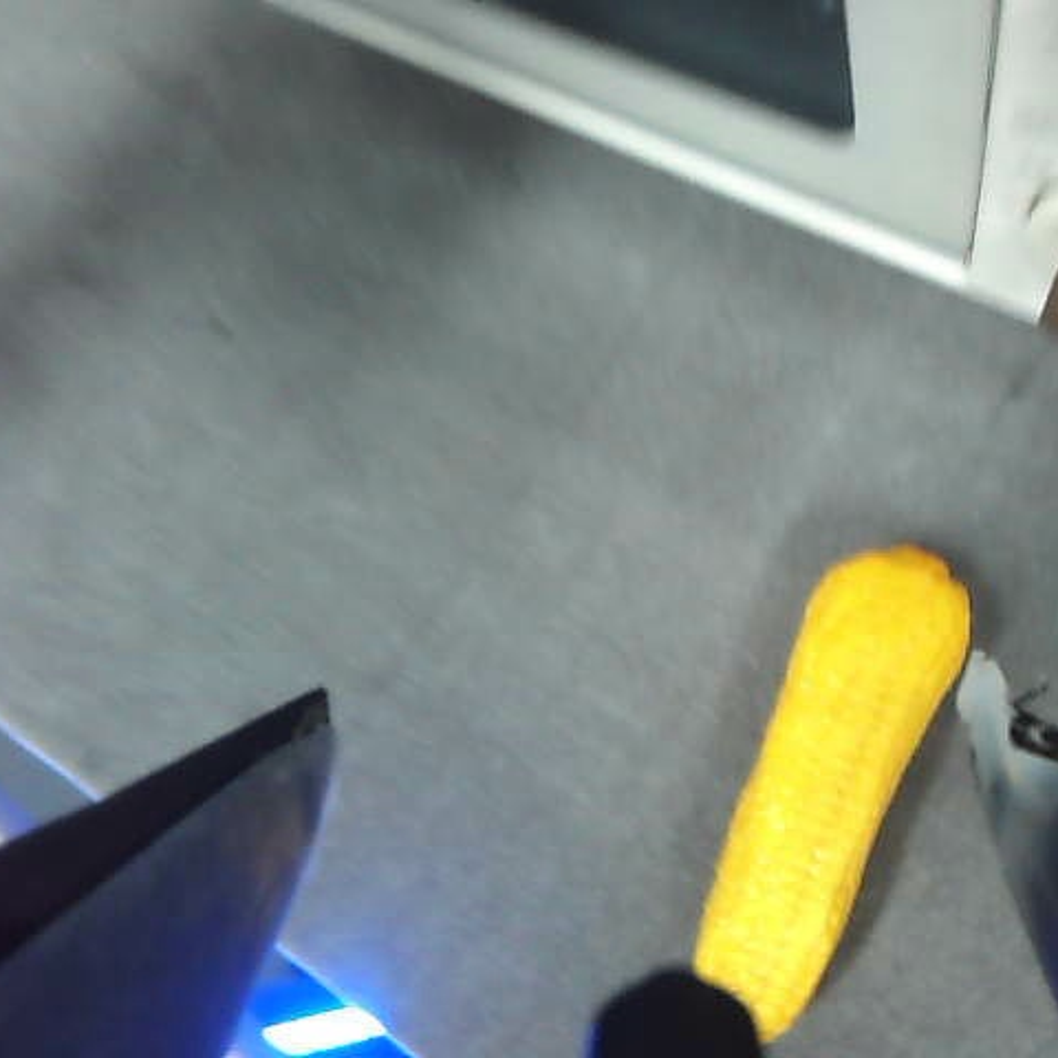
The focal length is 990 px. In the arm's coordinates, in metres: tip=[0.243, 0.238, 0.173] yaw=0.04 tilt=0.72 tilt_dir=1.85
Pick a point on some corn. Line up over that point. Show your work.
Corn: at (843, 772)
Spot straight below the gripper: (763, 789)
Offset right in the image ≈ 0.022 m
Offset up in the image ≈ 0.004 m
Image right, in the arm's axes = (cos(yaw), sin(yaw)) = (cos(0.04), sin(0.04)) = (0.999, 0.040)
Image up, in the arm's axes = (-sin(yaw), cos(yaw)) = (-0.040, 0.999)
Move = offset right × image right + offset up × image up = 0.022 × (0.999, 0.040) + 0.004 × (-0.040, 0.999) = (0.022, 0.005) m
New position = tip + move = (0.243, 0.238) + (0.022, 0.005) = (0.265, 0.243) m
Length of the move = √(0.022² + 0.005²) = 0.023 m
Already lined up (within 0.02 m)? 0.023 ≥ 0.02, so no
